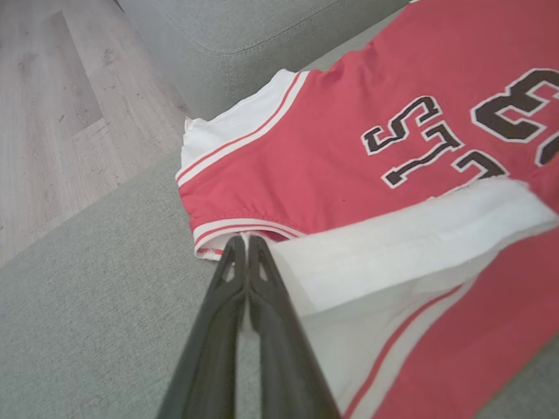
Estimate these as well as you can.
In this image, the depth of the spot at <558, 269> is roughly 15.4 cm.
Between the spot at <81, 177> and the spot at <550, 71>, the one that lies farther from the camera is the spot at <81, 177>.
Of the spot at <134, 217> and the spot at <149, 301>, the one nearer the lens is the spot at <149, 301>.
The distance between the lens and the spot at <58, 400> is 16.6 cm.
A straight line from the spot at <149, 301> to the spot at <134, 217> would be 8.3 cm long.
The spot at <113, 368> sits 17.0 cm from the camera.
